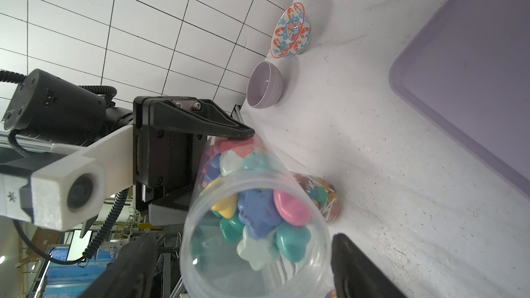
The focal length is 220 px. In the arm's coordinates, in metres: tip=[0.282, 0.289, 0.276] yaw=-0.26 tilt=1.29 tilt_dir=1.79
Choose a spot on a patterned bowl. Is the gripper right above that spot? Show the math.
Patterned bowl: pixel (298, 41)
Where the gripper would land: (476, 260)
Gap right in the image ≈ -0.118 m
Gap up in the image ≈ 0.380 m
Image right, in the arm's axes = (cos(yaw), sin(yaw)) = (cos(-0.26), sin(-0.26)) = (0.966, -0.257)
Image up, in the arm's axes = (-sin(yaw), cos(yaw)) = (0.257, 0.966)
Move = gap right · image right + gap up · image up = -0.118 · (0.966, -0.257) + 0.380 · (0.257, 0.966) = (-0.016, 0.397) m
Goal = tip + move = (0.282, 0.289) + (-0.016, 0.397) = (0.266, 0.686) m
Distance to move = √((-0.016)² + 0.397²) = 0.397 m
Lined up (within 0.02 m)? 0.397 ≥ 0.02, so no
